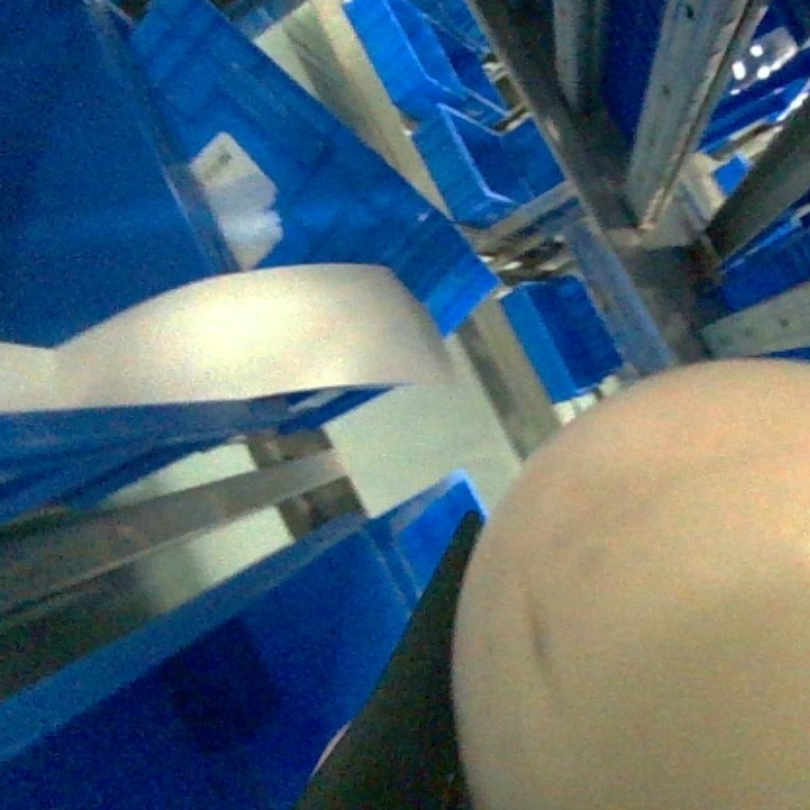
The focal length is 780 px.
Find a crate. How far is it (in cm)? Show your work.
Position in the image: (346, 206)
Opposite edges: (132, 38), (452, 329)
Size in pixels = sqrt((452 - 132)**2 + (329 - 38)**2) = 433 px
Physical size ~ 33.4 cm
Distance = focal length * physical size / size in pixels = 780 * 33.4 / 433 = 60.2 cm
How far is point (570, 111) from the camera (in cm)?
102.0
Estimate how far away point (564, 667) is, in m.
0.072
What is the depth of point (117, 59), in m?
0.566
